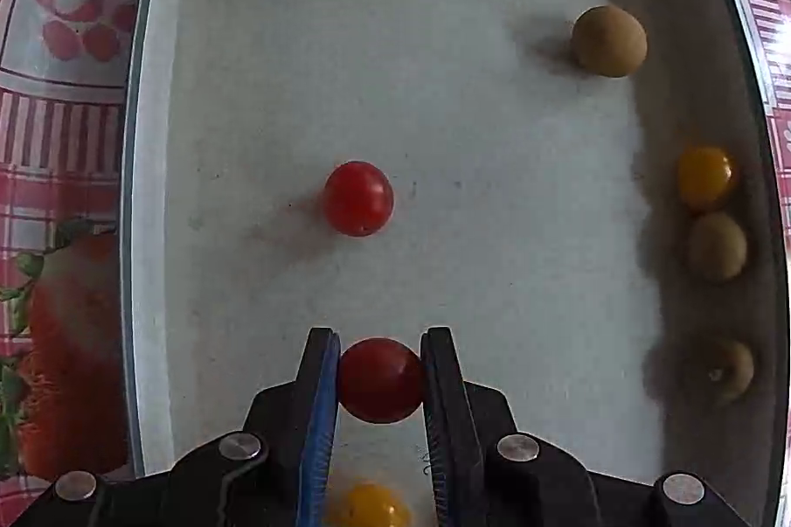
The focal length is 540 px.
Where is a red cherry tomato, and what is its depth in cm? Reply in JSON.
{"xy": [358, 197], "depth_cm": 15.2}
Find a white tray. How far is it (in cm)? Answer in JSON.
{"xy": [383, 4], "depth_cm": 18.4}
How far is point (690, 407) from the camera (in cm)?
16.9
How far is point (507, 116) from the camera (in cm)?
18.0
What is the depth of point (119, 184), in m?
0.13
